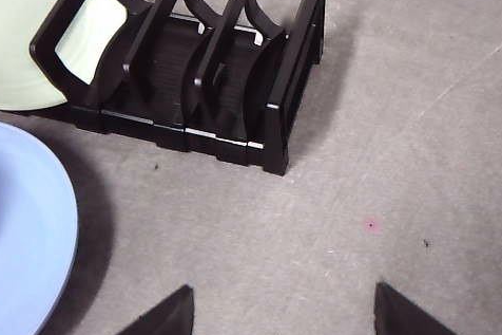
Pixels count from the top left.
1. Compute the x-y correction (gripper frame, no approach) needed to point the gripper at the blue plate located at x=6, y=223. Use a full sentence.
It's 184 mm to the left and 67 mm down in the gripper's frame.
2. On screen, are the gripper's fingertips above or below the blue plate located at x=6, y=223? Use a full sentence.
The gripper's fingertips appear below the blue plate located at x=6, y=223 in the picture.
